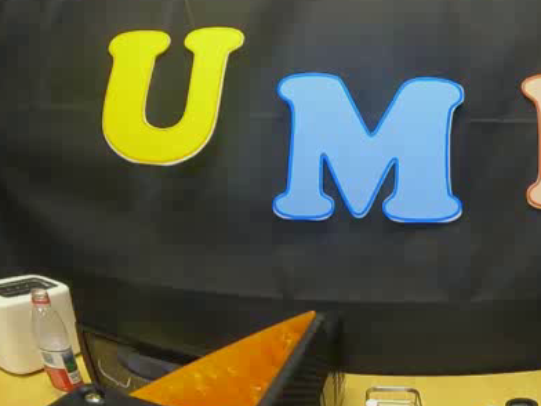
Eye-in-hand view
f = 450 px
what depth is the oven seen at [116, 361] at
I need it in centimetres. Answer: 53.8 centimetres
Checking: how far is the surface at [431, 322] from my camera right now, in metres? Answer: 0.718 metres
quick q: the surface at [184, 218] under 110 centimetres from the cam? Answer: Yes
